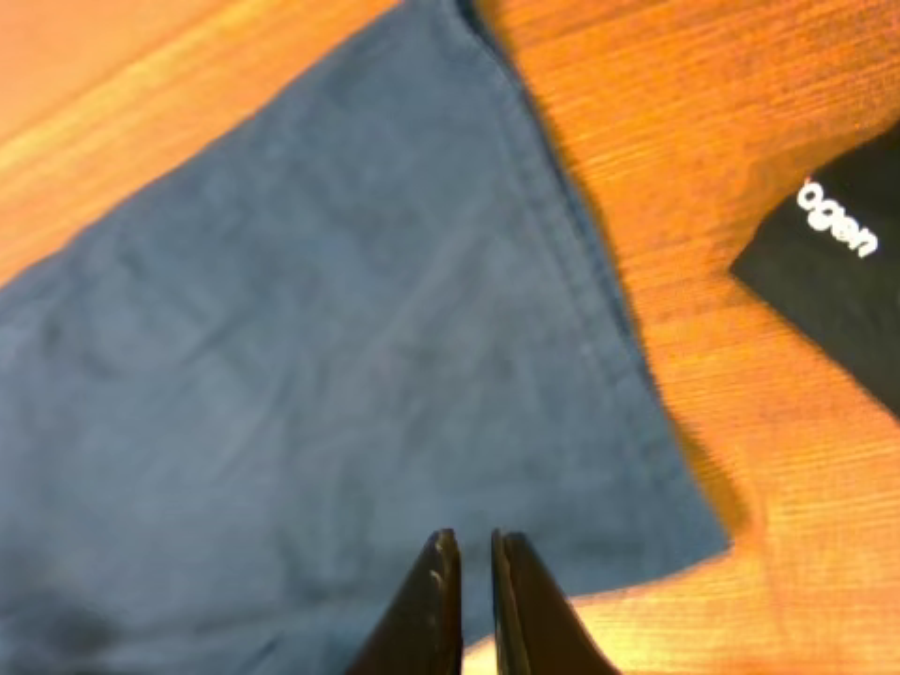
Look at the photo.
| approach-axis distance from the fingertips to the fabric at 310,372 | 0.168 m |
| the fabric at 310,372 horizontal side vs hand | left |
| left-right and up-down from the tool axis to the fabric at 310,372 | 0.081 m to the left / 0.057 m down |
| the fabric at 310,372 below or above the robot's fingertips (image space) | above |
